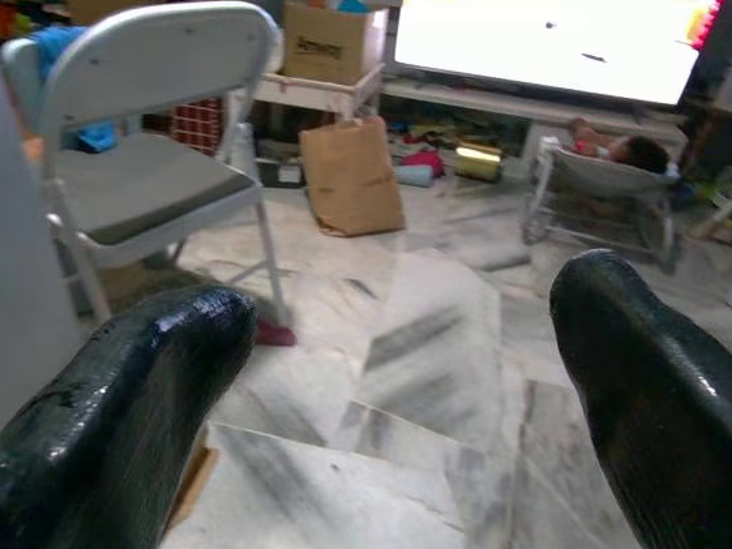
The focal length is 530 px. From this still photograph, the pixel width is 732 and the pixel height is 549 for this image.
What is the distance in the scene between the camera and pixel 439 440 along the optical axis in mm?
1015

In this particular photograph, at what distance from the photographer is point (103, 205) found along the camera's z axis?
894mm

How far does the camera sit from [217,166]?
3.510 feet

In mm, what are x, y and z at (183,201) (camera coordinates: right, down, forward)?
(-332, -132, 942)

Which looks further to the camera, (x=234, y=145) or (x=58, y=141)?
(x=234, y=145)

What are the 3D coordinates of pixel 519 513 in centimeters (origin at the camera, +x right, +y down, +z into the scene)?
(26.5, 41.2, 90.8)

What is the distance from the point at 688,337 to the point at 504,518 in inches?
37.04

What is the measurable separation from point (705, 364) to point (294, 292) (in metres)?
1.304

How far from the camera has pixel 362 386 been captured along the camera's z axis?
43.70 inches

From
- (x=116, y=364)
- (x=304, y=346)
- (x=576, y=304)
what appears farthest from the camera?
(x=304, y=346)

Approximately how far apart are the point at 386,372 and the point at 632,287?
3.568 ft

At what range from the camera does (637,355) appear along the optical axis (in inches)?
2.98

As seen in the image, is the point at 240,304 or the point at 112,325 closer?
the point at 112,325

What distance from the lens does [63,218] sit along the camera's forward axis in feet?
2.489

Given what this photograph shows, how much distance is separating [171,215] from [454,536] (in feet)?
2.372

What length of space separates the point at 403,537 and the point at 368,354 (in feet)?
1.387

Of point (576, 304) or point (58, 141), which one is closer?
point (576, 304)

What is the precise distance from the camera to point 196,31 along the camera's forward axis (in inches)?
30.39

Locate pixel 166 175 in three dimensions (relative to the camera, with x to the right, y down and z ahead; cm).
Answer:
(-39.1, -19.4, 101.4)

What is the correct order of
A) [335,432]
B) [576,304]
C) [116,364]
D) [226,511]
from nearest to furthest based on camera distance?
[116,364], [576,304], [226,511], [335,432]

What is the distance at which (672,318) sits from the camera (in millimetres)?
77

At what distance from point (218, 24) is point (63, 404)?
0.855m

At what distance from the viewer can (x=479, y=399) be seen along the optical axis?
1105mm
